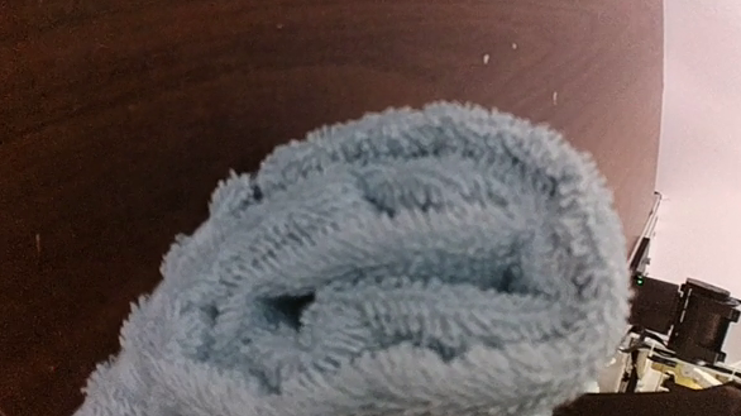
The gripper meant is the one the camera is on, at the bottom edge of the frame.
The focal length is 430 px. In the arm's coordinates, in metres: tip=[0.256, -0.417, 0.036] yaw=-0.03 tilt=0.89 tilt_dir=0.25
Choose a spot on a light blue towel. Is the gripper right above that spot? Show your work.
Light blue towel: at (412, 276)
Spot straight below the gripper: (335, 363)
Offset right in the image ≈ -0.014 m (measured in the arm's xy plane; from this camera angle, the point appears right of the landing spot)
Offset up in the image ≈ 0.044 m
Image right, in the arm's axes = (cos(yaw), sin(yaw)) = (cos(-0.03), sin(-0.03)) = (1.000, -0.030)
Image up, in the arm's axes = (-sin(yaw), cos(yaw)) = (0.030, 1.000)
Move = offset right · image right + offset up · image up = -0.014 · (1.000, -0.030) + 0.044 · (0.030, 1.000) = (-0.013, 0.044) m
Target = tip + move = (0.256, -0.417) + (-0.013, 0.044) = (0.243, -0.373) m
Distance to move = √((-0.013)² + 0.044²) = 0.046 m
Lined up (within 0.02 m)? 0.046 ≥ 0.02, so no
